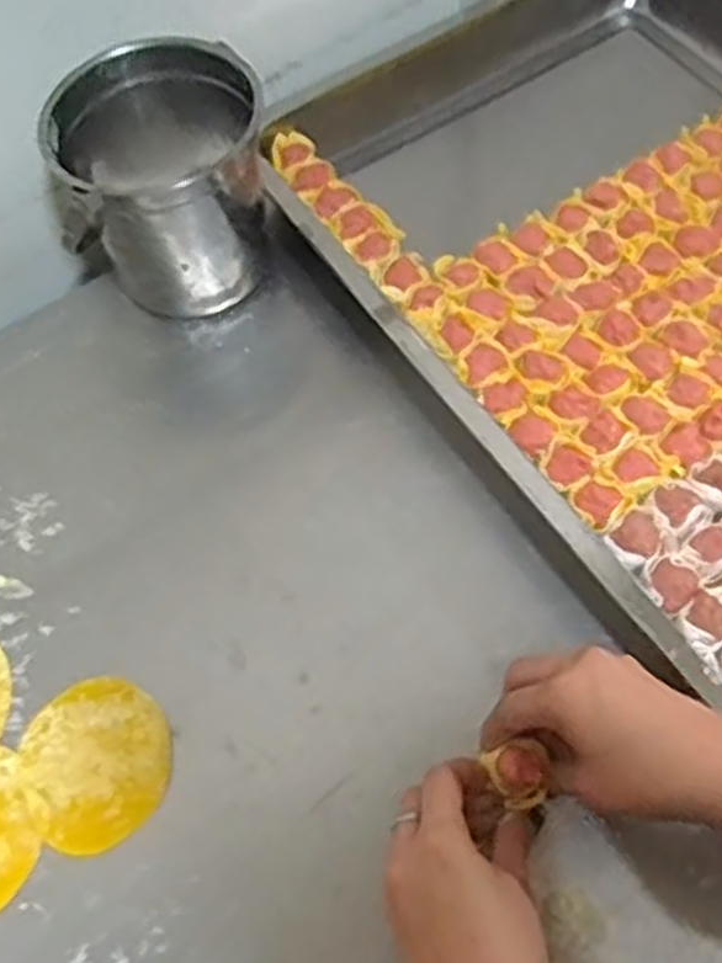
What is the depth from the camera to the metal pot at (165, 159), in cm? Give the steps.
Edge pixels: (159, 37), (159, 316)
Physical size parallel to the image plane ~ 18.6 cm
Size in pixels = 316 - 37 = 279 px
Focal length ~ 970 px
Depth = focal length * physical size / size in pixels = 970 * 18.6 / 279 = 64.7 cm
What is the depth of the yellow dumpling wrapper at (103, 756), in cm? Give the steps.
Edge pixels: (92, 678), (92, 855)
Physical size parallel to the image plane ~ 9.6 cm
Size in pixels = 855 - 678 = 177 px
Depth = focal length * physical size / size in pixels = 970 * 9.6 / 177 = 52.6 cm
